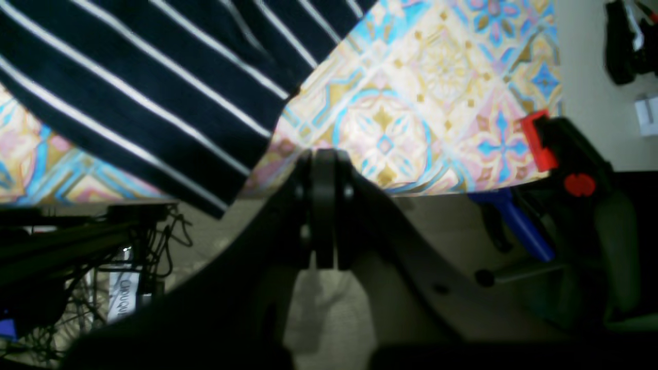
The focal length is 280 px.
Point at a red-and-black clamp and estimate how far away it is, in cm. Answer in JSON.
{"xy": [565, 154], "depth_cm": 25.7}
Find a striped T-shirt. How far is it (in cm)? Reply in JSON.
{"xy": [161, 80], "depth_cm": 16.9}
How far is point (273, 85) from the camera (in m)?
0.191
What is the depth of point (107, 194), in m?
0.164
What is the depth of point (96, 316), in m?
0.722
